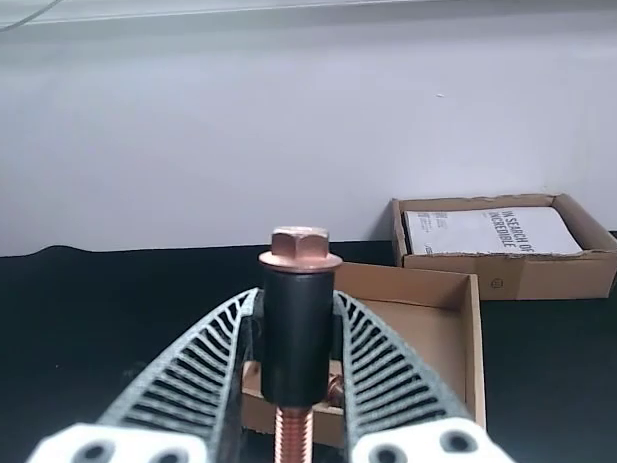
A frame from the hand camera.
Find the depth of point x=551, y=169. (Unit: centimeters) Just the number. 46.0
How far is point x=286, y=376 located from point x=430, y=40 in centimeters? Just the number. 37.0
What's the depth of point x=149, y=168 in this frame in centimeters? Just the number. 49.0
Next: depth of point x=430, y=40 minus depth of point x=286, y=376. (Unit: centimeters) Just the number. 28.0
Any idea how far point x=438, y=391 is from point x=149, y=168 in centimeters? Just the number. 45.7
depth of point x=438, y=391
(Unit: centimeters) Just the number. 9.0
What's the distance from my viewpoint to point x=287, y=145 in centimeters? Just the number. 46.6
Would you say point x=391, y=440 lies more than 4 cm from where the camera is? Yes
